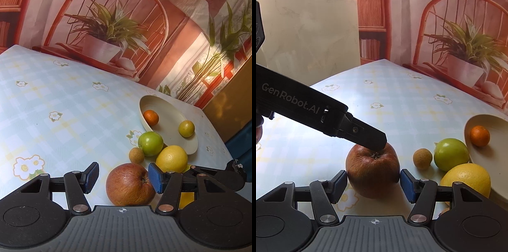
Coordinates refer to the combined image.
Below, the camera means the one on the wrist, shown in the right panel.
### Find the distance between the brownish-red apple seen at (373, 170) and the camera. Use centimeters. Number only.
11.7

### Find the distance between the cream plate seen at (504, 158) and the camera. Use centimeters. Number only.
20.7

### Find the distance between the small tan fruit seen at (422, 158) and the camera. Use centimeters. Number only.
19.2

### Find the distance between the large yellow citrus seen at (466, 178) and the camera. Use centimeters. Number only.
13.6

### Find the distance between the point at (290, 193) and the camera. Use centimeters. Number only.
6.7

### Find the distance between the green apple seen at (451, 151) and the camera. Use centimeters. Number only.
17.6

